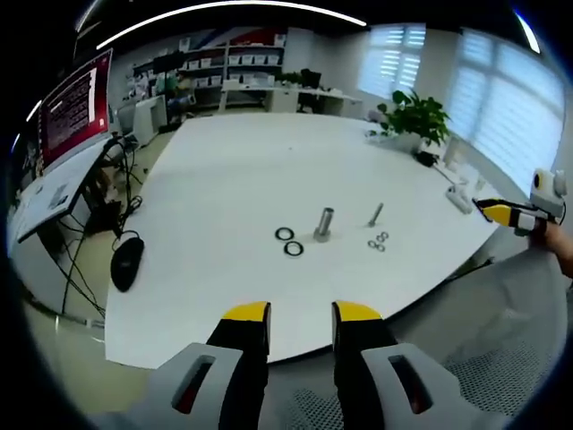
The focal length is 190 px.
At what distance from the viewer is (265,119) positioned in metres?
0.93

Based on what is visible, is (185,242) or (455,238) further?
(455,238)

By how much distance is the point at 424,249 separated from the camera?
373 mm

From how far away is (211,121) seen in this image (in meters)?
0.87

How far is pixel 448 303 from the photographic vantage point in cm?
26.7

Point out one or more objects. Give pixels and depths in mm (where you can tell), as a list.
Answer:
- potted plant (414, 118): 730 mm
- thick metal stud (323, 223): 337 mm
- black mouse (125, 261)
- white table (223, 170): 500 mm
- thinner threaded stud (375, 214): 386 mm
- mesh chair (501, 358)

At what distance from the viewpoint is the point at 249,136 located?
2.334 feet

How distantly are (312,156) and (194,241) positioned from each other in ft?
1.54

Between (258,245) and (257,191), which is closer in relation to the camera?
(258,245)

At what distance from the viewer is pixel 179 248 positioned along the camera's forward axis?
0.30 m

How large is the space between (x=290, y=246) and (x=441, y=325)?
1.094 feet

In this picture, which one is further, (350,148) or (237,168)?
(350,148)

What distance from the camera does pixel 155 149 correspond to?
7.595 feet

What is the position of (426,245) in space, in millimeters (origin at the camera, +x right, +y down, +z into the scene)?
(312, 65, 385)

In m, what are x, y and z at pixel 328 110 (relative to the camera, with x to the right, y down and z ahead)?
(0.582, -2.133, 3.310)

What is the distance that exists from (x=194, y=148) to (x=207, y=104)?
16.806 feet

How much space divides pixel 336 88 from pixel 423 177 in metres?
4.61

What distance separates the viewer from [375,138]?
0.82m
